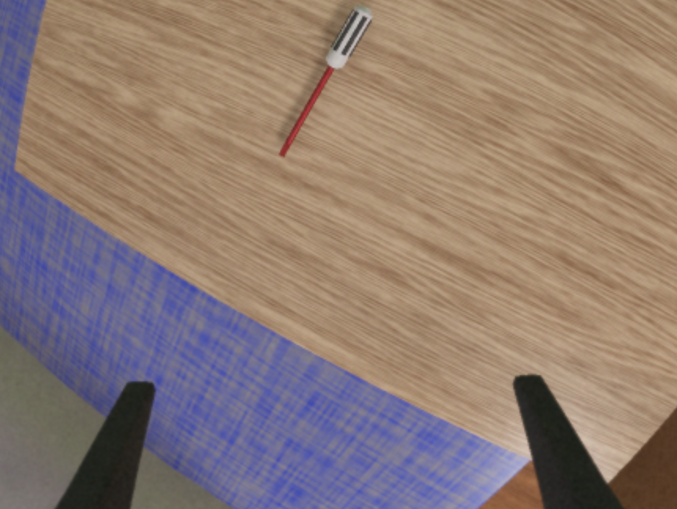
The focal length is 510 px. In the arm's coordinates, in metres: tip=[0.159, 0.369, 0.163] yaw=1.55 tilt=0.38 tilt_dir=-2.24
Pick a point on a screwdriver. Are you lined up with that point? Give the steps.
Screwdriver: pixel (334, 60)
Spot straight below the gripper: (438, 187)
Error right in the picture ≈ -0.062 m
Error up in the picture ≈ 0.077 m
Picture right, in the arm's axes = (cos(yaw), sin(yaw)) = (cos(1.55), sin(1.55)) = (0.021, 1.000)
Picture up, in the arm's axes = (-sin(yaw), cos(yaw)) = (-1.000, 0.021)
Move = error right × picture right + error up × picture up = -0.062 × (0.021, 1.000) + 0.077 × (-1.000, 0.021) = (-0.078, -0.060) m
Goal = tip + move = (0.159, 0.369) + (-0.078, -0.060) = (0.081, 0.309) m
Distance to move = √((-0.078)² + (-0.060)²) = 0.098 m
Lined up (within 0.02 m)? 0.098 ≥ 0.02, so no
